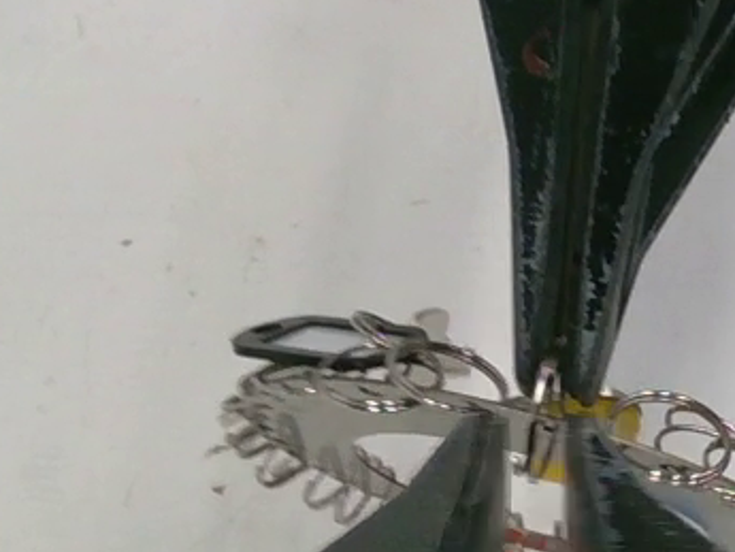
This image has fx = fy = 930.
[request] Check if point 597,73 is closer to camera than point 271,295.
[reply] Yes
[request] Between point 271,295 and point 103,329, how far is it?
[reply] 71 millimeters
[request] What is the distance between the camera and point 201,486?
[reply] 367 millimeters
